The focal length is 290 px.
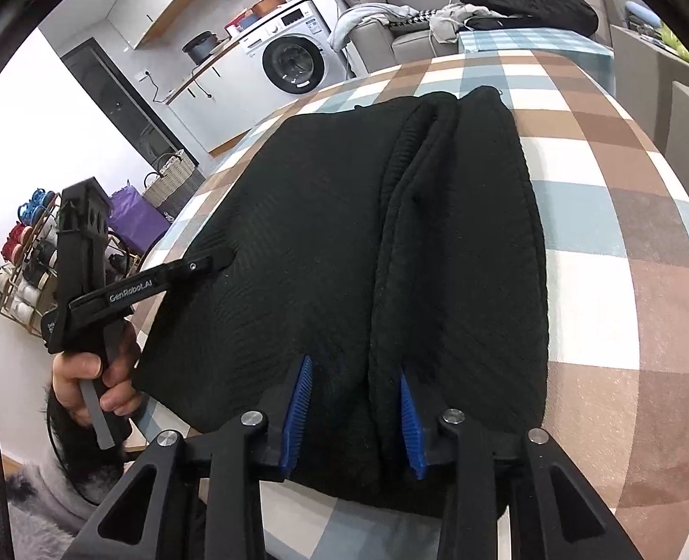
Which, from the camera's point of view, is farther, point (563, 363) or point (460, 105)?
point (460, 105)

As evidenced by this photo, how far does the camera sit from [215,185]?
0.461 meters

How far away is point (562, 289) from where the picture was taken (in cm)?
11.9

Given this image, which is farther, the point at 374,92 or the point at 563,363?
the point at 374,92

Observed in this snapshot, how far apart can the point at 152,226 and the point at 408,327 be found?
6.059 ft

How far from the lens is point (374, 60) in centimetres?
143.2

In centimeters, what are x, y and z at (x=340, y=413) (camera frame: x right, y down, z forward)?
(-0.2, 5.9, 11.7)

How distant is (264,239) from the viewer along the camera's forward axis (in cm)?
20.5

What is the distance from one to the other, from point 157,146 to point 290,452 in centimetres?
347.4

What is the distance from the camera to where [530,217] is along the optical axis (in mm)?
134

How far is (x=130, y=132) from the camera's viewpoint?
7.139 ft

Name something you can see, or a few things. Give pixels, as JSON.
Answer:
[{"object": "shoe rack", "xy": [20, 271]}]

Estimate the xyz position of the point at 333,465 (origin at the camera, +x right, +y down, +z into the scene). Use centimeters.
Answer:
(-0.5, 8.2, 10.7)

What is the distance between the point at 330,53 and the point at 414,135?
212.0cm

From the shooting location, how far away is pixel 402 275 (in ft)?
0.434

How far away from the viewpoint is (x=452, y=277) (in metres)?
0.135

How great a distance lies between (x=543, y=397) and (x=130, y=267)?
1.887 metres

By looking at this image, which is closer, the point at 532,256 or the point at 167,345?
the point at 532,256
